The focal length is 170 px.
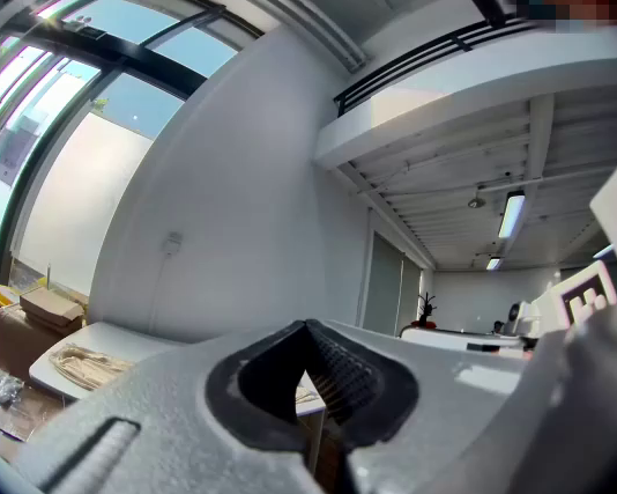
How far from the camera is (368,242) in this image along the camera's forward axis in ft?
7.178

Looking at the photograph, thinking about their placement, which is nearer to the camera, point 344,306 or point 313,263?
point 313,263

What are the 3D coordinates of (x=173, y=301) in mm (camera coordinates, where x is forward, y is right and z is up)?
(812, -748, -315)

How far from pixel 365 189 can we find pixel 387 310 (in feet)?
7.388

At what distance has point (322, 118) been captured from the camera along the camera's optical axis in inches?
68.43

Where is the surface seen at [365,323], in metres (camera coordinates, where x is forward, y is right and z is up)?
(2.434, 0.847, -1.141)

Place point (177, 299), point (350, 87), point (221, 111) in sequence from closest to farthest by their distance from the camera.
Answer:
1. point (177, 299)
2. point (221, 111)
3. point (350, 87)

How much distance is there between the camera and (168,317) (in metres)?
0.779

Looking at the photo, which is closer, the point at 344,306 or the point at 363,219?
the point at 344,306

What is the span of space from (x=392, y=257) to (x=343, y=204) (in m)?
1.901

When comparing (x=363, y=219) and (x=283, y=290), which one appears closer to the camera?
(x=283, y=290)

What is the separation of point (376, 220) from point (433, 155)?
1151 mm

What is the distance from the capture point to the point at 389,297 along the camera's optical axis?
3058 millimetres

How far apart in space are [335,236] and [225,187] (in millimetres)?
1127

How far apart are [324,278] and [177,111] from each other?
174.8cm

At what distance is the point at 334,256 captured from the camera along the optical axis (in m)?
1.729

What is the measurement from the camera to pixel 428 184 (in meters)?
1.818

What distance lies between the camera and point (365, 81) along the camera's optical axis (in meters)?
1.573

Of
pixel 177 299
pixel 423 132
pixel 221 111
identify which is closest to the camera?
pixel 177 299

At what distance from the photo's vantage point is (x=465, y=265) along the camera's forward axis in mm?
4075

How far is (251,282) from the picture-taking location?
114.3 cm

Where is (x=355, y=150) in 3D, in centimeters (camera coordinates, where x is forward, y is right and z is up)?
(133.5, 40.3, 81.5)

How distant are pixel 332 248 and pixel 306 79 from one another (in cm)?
207.6
